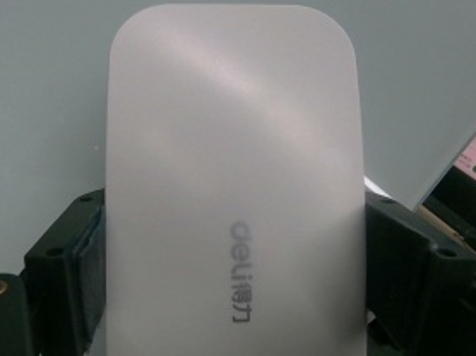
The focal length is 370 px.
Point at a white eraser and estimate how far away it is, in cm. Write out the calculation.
Position in the image: (235, 259)
Edge pixels: (108, 207), (363, 207)
Apparent span = 363 − 108 = 255 px
True span ≈ 6.1 cm
Distance from the camera = focal length × true span / apparent span = 370 × 6.1 / 255 = 8.9 cm
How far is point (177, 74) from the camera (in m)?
0.090
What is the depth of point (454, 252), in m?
0.069
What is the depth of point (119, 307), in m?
0.088
